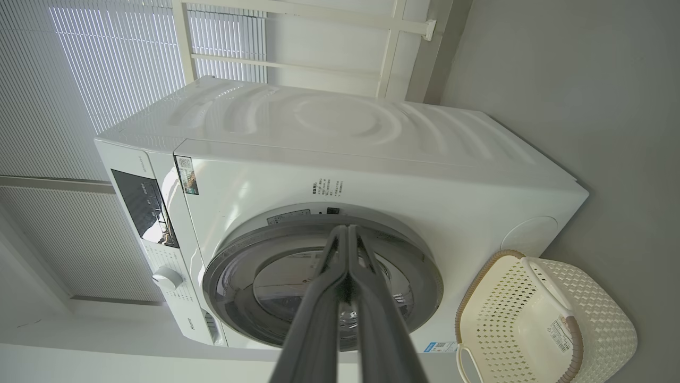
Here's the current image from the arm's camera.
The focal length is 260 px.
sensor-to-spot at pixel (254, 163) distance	378 millimeters.
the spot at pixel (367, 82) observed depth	1074 millimeters.
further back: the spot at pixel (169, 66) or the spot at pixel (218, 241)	The spot at pixel (169, 66).
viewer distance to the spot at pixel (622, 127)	394 millimeters.
